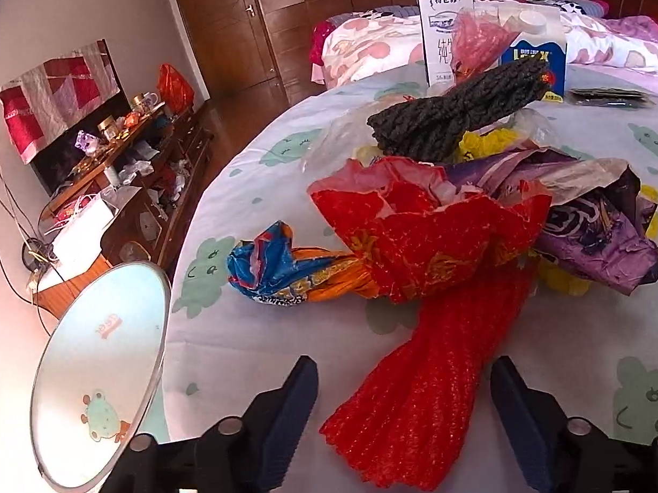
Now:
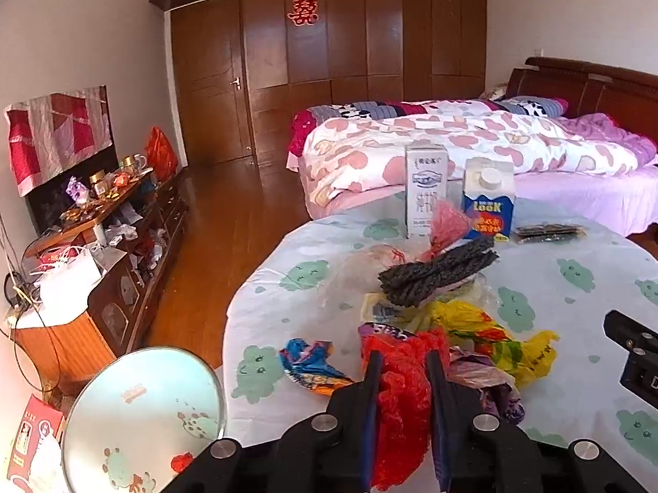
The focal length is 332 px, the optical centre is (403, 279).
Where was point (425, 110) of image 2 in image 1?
hidden
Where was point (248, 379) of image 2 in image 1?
[195, 285]
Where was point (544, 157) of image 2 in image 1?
[589, 48]
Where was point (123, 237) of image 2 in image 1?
[138, 173]
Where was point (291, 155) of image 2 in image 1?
[315, 67]
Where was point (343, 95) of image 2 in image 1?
[365, 4]
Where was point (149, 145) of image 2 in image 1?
[160, 83]
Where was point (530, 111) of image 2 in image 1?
[569, 10]
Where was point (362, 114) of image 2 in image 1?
[384, 15]
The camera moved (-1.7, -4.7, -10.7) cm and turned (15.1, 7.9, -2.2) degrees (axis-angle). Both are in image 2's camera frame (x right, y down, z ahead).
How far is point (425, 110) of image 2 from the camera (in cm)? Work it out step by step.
Same point in image 1: hidden, so can't triangulate
Depth by eye ≈ 180.3 cm
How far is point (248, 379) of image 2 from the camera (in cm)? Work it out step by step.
Same point in image 1: (195, 285)
Lens distortion: too large to triangulate
Depth by eye ≈ 25.8 cm
